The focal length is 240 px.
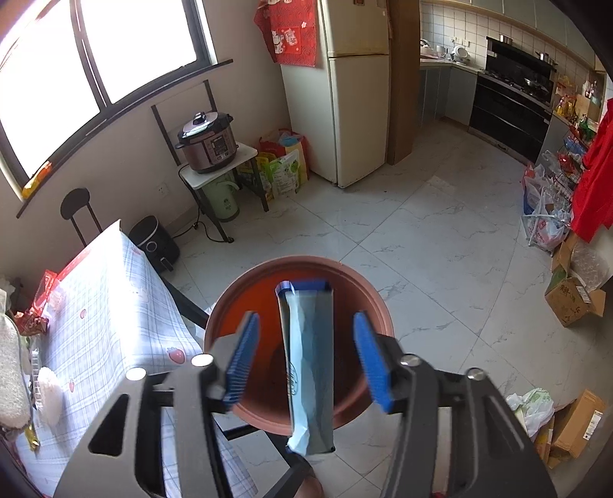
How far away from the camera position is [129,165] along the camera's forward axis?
3.250ft

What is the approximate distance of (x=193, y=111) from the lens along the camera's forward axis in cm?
107.2

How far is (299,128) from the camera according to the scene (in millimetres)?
1381

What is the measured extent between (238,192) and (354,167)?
0.812 meters

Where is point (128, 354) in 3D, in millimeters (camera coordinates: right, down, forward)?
(-230, 130, 222)

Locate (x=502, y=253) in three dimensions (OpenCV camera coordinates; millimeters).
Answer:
(1185, -6, 1051)

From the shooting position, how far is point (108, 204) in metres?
1.011

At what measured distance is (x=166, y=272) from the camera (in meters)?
1.279

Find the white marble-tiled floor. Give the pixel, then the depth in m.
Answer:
(440,238), 1.178 m

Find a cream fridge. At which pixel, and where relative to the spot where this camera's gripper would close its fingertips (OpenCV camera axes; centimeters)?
(353, 95), offset (24.9, -86.9, 88.7)

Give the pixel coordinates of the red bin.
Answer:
[245,290]

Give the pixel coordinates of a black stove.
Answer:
[513,114]

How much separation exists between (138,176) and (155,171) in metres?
0.112

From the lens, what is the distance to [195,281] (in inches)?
47.81

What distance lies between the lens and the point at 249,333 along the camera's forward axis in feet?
0.315

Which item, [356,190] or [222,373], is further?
[356,190]

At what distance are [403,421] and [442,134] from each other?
104.39 inches

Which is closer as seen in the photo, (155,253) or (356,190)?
(155,253)

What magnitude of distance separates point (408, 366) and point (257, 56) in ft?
5.397

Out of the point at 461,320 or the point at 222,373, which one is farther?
the point at 461,320

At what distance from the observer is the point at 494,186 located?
139.0 cm
